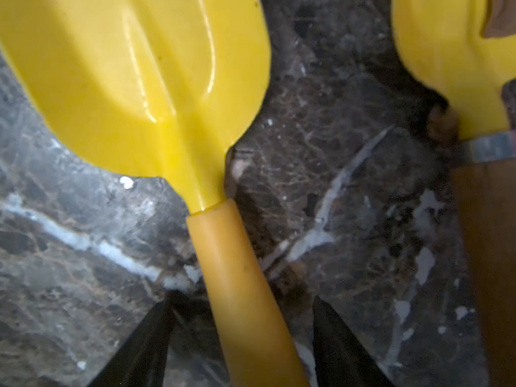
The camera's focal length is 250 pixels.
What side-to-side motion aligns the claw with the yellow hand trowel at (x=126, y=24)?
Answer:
0.035 m left
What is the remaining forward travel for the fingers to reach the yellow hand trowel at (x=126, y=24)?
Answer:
approx. 0.025 m
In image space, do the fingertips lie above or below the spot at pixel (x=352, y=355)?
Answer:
above
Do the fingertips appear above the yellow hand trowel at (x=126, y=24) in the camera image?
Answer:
no
